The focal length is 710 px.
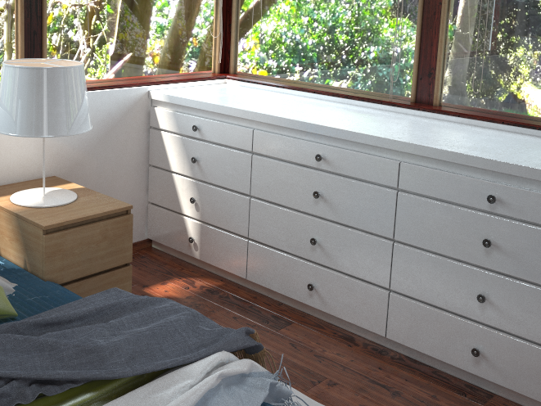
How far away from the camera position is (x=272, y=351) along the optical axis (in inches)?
118

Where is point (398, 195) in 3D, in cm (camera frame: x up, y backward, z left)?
(3, -287, -51)

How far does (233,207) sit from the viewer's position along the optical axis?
3493 mm

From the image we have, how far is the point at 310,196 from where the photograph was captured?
125 inches

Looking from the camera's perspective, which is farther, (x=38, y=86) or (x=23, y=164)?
(x=23, y=164)

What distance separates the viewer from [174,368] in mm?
2104

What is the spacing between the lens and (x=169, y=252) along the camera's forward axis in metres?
3.93

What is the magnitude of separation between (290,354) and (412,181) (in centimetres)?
85

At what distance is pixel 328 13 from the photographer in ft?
12.4

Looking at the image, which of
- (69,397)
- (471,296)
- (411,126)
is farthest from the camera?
(411,126)

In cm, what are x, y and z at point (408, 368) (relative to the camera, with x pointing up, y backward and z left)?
(-64, -294, -54)

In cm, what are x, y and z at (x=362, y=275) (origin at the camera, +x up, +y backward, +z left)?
(-29, -306, -38)

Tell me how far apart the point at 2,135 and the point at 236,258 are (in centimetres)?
125

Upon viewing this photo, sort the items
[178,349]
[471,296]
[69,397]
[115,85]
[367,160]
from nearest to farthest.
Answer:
[69,397] < [178,349] < [471,296] < [367,160] < [115,85]

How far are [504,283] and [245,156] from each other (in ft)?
4.26

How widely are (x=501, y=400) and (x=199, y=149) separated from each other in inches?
68.7

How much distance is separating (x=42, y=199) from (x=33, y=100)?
459 millimetres

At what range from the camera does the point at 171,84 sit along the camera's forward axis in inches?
152

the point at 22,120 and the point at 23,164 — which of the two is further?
the point at 23,164

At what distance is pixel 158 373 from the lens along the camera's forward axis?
2119mm

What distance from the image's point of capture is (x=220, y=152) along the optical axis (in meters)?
3.48

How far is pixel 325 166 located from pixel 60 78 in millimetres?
1165

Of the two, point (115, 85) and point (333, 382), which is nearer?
point (333, 382)
